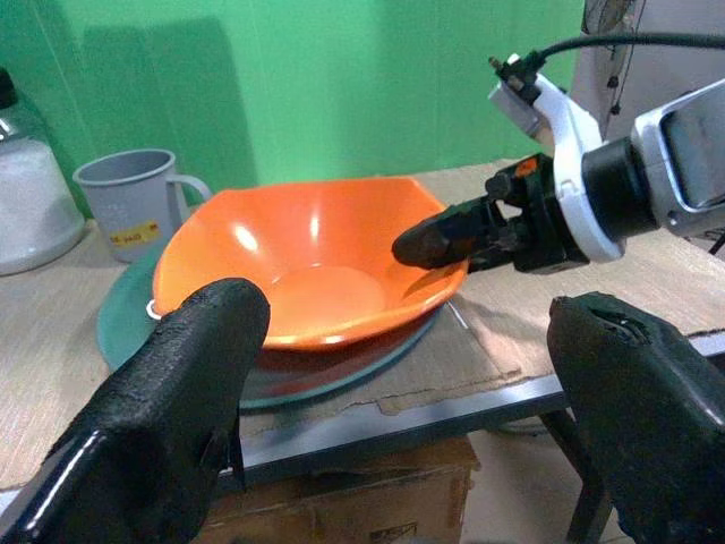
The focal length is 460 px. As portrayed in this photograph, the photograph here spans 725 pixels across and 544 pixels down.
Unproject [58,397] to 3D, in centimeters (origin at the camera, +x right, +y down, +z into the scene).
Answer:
(-18.5, 7.4, 27.6)

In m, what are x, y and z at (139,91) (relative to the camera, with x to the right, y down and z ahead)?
(-0.218, -0.175, 0.441)

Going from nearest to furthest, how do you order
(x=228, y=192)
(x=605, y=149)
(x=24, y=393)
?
(x=605, y=149), (x=24, y=393), (x=228, y=192)

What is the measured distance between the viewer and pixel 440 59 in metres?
0.489

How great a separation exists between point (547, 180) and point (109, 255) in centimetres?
38.2

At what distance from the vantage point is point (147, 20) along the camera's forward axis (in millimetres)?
415

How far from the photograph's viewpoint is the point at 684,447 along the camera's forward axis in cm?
6.1

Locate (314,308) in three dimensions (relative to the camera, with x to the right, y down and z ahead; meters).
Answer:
(-0.037, 0.025, 0.326)

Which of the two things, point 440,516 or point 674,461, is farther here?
point 440,516

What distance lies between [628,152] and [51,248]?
45.3 cm

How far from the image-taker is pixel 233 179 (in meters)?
0.507

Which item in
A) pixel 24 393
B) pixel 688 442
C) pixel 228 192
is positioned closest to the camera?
pixel 688 442

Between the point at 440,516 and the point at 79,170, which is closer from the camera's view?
the point at 79,170

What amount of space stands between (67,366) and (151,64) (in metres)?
0.291

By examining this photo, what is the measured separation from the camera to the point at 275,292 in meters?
0.343

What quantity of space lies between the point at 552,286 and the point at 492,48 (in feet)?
0.952

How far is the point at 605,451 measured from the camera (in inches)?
3.06

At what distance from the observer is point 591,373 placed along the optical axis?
83 mm

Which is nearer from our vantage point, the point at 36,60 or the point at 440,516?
the point at 36,60

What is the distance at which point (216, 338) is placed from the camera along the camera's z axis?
7.4 cm

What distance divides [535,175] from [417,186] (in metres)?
0.132

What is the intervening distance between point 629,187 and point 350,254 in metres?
0.211

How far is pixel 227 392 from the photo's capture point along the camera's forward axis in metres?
0.080
